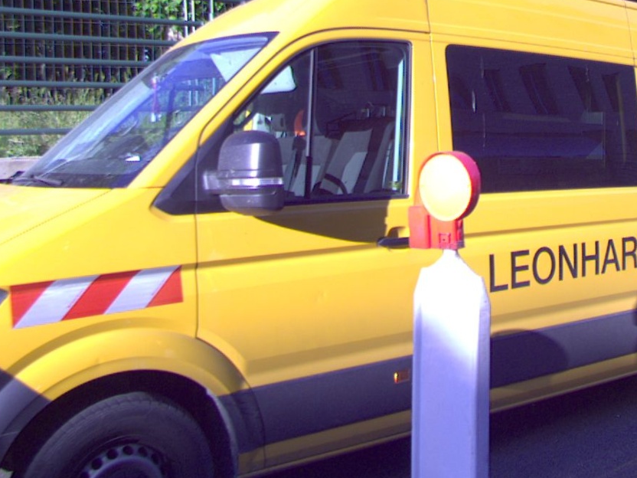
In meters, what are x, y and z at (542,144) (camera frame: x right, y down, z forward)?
(1.35, -0.54, 4.44)

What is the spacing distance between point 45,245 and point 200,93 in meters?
0.81

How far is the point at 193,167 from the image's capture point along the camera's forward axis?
9.66 ft

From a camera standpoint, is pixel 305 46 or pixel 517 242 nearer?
pixel 305 46

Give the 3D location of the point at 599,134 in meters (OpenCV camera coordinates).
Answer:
(1.61, -0.57, 4.18)

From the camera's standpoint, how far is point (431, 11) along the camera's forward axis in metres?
3.57

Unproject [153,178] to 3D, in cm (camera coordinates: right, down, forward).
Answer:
(-60, -22, 290)

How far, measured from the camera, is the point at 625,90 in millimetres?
4249

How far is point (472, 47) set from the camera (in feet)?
11.9

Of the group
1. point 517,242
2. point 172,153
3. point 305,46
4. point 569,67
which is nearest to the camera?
point 172,153

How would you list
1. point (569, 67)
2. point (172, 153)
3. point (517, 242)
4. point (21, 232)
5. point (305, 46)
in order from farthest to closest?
point (569, 67)
point (517, 242)
point (305, 46)
point (172, 153)
point (21, 232)

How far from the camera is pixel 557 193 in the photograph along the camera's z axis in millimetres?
3914

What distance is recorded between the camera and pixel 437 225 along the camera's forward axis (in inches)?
138

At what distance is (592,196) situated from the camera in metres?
4.04

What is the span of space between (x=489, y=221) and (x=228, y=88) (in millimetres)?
1431

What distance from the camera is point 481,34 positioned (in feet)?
12.2

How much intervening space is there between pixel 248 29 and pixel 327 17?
0.35 m

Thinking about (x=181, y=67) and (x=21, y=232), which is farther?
(x=181, y=67)

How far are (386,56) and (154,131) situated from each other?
1.18m

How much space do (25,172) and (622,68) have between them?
3.21 meters

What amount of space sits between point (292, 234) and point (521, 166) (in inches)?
54.8

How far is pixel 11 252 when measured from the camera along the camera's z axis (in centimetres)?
270
